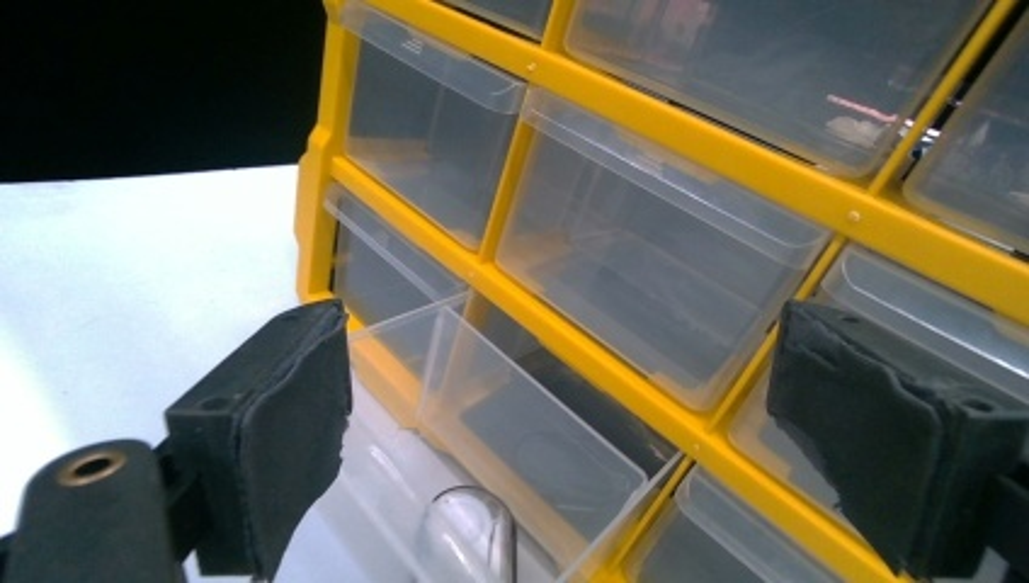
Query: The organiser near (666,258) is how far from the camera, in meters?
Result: 0.190
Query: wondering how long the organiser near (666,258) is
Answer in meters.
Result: 0.109
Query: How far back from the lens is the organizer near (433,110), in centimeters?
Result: 24.6
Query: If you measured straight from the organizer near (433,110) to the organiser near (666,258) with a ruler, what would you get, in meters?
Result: 0.130
